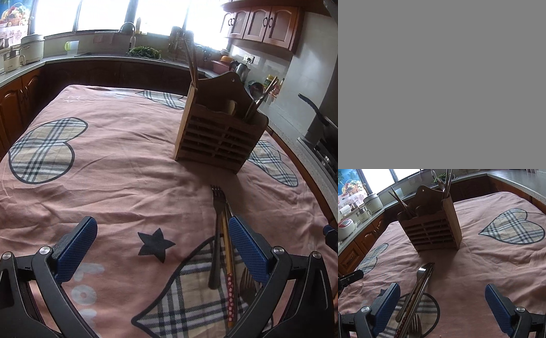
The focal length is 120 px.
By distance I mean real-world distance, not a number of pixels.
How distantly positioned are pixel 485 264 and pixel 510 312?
0.187 m

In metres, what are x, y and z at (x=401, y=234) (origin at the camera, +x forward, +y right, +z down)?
(0.562, -0.194, -0.093)

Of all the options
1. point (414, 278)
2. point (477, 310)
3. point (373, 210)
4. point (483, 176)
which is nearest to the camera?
point (477, 310)

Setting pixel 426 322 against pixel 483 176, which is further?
pixel 483 176

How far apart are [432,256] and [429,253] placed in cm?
2.1

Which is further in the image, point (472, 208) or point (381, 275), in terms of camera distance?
point (472, 208)

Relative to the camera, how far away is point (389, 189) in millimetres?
1891

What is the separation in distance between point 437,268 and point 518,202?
1.401 feet

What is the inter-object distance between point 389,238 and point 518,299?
23.64 inches

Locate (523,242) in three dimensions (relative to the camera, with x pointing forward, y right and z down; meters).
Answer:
(0.247, 0.197, -0.026)

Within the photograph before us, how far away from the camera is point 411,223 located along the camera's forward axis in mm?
316

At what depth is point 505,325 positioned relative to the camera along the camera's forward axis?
0.068m

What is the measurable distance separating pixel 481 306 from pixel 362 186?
279.4 centimetres

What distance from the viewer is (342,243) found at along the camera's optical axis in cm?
96.5

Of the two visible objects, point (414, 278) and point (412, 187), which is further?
point (412, 187)

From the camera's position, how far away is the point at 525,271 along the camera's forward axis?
189 mm

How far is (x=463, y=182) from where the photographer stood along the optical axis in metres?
1.189

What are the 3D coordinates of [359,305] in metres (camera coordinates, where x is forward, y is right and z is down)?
(0.282, -0.249, 0.159)

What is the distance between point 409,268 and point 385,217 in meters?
1.473

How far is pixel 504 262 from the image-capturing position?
23.3 centimetres

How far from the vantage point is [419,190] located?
1.021 feet

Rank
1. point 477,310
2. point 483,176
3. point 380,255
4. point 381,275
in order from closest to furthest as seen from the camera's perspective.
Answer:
point 477,310
point 381,275
point 380,255
point 483,176

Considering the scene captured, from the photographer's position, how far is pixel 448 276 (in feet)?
0.874
